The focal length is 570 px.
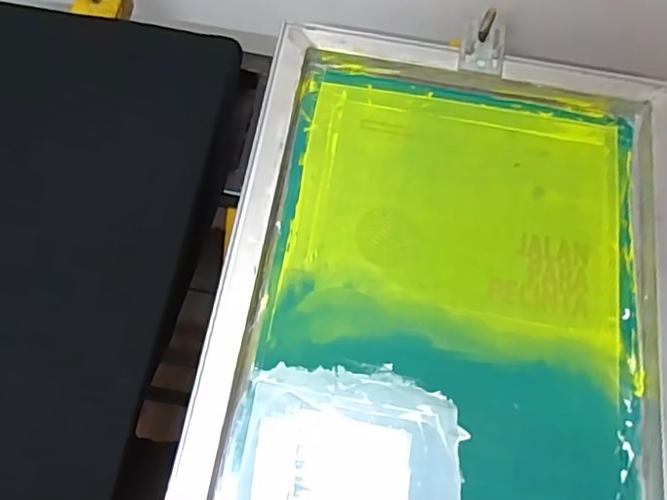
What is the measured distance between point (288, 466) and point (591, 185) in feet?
1.520

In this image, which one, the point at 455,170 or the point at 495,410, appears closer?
the point at 495,410

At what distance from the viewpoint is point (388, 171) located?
666mm

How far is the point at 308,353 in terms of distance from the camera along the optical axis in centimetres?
56.0

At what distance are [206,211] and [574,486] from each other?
1.603 ft

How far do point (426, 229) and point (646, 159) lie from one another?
10.92 inches

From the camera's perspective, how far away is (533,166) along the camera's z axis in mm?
687

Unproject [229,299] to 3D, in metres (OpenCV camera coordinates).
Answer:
(-0.103, 0.051, 0.551)

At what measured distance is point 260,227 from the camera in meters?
0.589

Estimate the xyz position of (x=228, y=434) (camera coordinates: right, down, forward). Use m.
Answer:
(-0.100, 0.175, 0.515)

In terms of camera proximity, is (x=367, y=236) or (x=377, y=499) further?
(x=367, y=236)

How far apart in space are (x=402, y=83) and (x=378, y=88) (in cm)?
3.0

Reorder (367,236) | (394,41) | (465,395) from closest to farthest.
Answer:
1. (465,395)
2. (367,236)
3. (394,41)

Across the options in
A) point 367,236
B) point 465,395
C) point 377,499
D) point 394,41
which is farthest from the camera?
point 394,41

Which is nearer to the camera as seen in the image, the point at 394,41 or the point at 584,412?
the point at 584,412

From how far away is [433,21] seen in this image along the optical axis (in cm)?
88.9

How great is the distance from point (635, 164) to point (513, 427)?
35.3cm

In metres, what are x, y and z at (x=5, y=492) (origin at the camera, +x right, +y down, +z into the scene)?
(-0.330, 0.244, 0.521)

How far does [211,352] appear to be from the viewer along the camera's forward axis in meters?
0.525

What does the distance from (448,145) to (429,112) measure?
52 mm

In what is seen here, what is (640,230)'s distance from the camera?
65.4cm

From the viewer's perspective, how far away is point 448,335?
1.893 feet

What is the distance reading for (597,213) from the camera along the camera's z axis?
67.0 cm
